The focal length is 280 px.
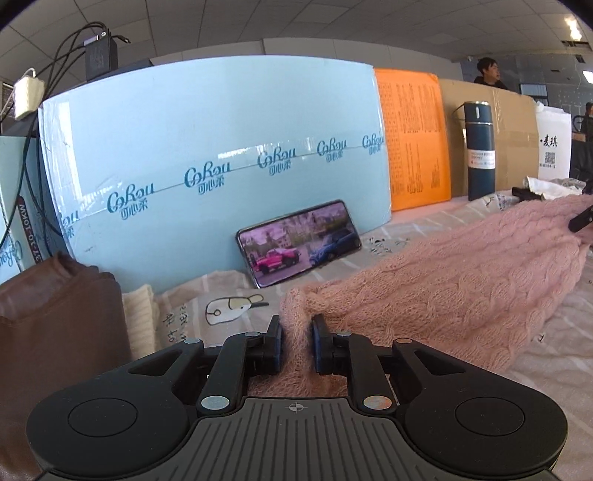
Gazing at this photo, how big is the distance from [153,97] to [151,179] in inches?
3.53

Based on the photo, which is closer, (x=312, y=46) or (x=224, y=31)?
(x=224, y=31)

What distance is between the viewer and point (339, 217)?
37.9 cm

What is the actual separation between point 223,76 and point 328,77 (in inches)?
6.07

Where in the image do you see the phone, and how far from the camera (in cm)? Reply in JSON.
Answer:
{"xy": [298, 244], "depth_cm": 34.3}

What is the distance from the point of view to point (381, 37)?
343.1cm

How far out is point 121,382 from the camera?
2.41 inches

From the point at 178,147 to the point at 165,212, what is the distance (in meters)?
0.071

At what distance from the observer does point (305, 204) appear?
14.26 inches

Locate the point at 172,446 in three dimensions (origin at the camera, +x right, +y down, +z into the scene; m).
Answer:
(-0.027, 0.041, 0.044)

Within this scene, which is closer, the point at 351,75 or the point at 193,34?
the point at 351,75

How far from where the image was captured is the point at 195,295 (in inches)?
11.03

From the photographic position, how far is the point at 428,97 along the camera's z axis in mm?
465

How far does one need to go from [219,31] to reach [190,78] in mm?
3784

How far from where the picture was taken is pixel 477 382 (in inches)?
2.41

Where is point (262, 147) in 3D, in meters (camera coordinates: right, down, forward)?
(-0.042, -0.129, 0.311)

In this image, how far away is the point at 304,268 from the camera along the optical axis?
1.108ft

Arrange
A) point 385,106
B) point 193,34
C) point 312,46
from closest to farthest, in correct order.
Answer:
point 385,106 → point 193,34 → point 312,46
